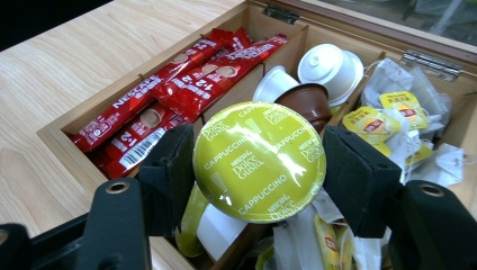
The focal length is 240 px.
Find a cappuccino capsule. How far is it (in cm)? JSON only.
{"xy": [259, 161], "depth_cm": 8.4}
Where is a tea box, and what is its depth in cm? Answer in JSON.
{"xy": [61, 132], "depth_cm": 16.1}
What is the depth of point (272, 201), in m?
0.079
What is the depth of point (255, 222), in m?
0.079
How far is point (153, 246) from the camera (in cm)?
11.4
